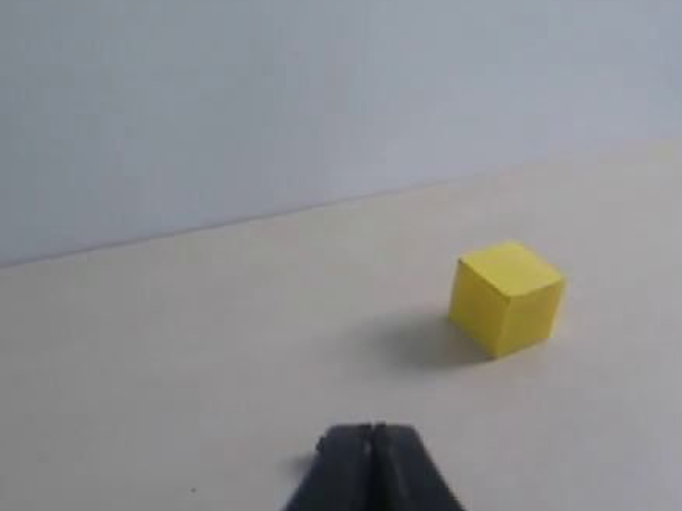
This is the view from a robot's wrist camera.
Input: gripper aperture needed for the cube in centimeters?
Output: Roughly 9.7 centimeters
